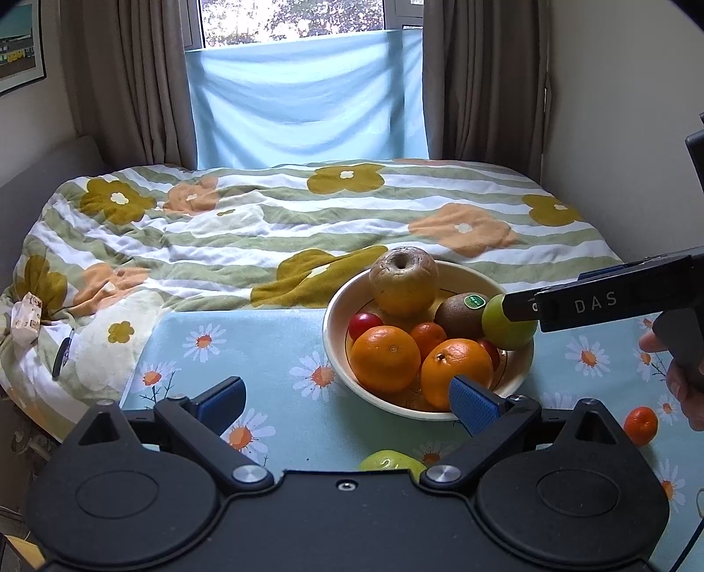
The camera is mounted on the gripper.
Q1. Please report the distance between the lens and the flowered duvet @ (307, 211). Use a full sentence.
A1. From the viewpoint of this photo, the flowered duvet @ (307, 211) is 92.4 cm away.

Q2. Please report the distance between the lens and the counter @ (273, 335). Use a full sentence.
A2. From the viewpoint of this photo, the counter @ (273, 335) is 34.4 cm away.

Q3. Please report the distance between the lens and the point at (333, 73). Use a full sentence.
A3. From the viewpoint of this photo, the point at (333, 73) is 120.6 cm away.

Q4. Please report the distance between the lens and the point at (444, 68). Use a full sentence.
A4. From the viewpoint of this photo, the point at (444, 68) is 106.3 cm away.

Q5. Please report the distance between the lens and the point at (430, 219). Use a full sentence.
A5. From the viewpoint of this photo, the point at (430, 219) is 86.5 cm away.

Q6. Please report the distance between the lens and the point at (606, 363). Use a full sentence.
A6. From the viewpoint of this photo, the point at (606, 363) is 27.5 cm away.

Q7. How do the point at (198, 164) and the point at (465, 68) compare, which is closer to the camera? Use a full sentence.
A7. Between the point at (198, 164) and the point at (465, 68), the lens is nearest to the point at (465, 68).

